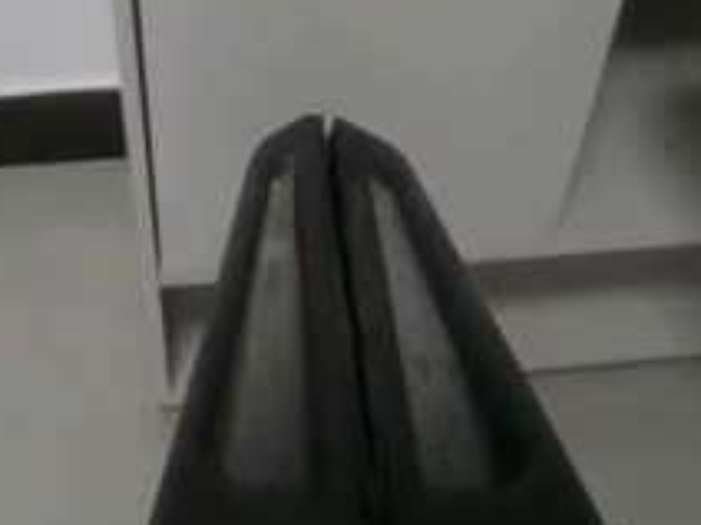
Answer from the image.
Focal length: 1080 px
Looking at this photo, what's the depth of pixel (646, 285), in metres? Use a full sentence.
The z-distance from the camera to pixel (646, 285) is 0.665 metres.
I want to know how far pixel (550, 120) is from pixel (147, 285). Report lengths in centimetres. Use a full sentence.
Measured point to point, pixel (550, 120) and pixel (147, 285) are 20.2 centimetres apart.
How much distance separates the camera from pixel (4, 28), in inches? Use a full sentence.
In camera coordinates, pixel (4, 28) has a depth of 24.4 inches.
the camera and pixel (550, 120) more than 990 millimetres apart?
no
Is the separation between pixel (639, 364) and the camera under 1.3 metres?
yes
